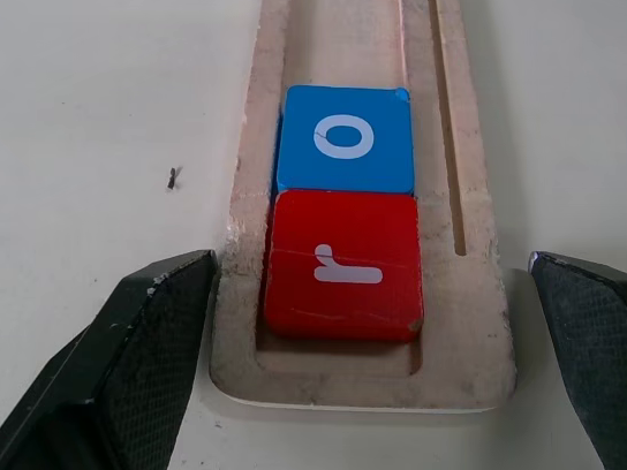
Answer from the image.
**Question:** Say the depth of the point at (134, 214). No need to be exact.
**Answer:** 4 inches

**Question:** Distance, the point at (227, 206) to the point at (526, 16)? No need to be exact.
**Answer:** 4 inches

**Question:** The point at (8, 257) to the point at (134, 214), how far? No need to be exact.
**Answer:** 1 inch

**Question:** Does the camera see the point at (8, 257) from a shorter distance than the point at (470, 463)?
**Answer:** no

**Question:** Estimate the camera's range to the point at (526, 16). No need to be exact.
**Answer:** 5 inches

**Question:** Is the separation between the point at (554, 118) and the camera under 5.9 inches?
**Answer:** yes

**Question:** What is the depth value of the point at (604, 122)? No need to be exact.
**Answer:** 5 inches

